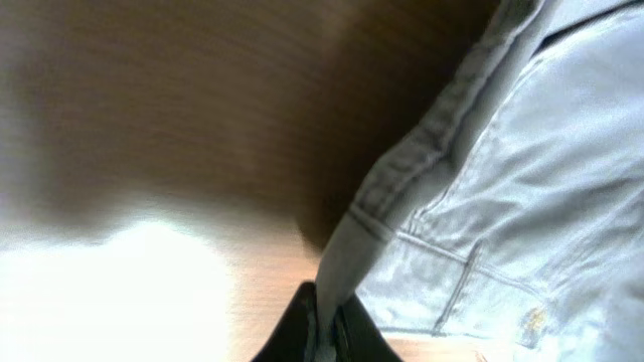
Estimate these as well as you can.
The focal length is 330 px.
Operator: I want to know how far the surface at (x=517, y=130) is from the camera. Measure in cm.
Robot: It's 14.1 cm away.
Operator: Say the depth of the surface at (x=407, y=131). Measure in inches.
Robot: Estimated at 4.8 in.
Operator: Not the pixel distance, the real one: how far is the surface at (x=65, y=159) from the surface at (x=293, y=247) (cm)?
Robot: Roughly 7.1 cm.
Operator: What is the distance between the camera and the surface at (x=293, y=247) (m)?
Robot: Depth: 0.117 m.
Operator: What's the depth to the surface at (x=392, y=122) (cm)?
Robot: Maybe 11.5 cm.
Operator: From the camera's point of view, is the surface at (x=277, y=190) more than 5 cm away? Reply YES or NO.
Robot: YES
